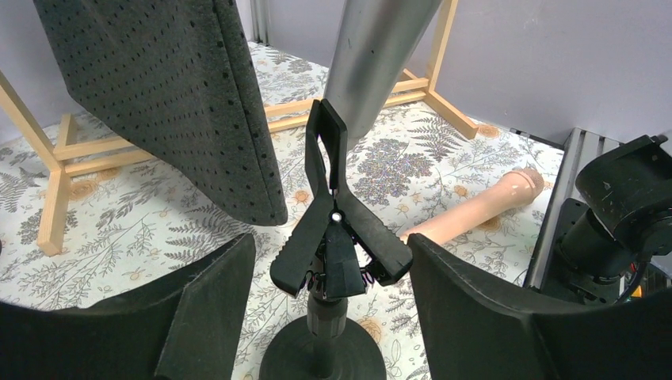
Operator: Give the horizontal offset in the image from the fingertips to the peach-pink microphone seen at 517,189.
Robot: 22.7 cm to the right
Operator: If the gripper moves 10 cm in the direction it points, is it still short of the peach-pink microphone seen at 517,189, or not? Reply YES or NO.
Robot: YES
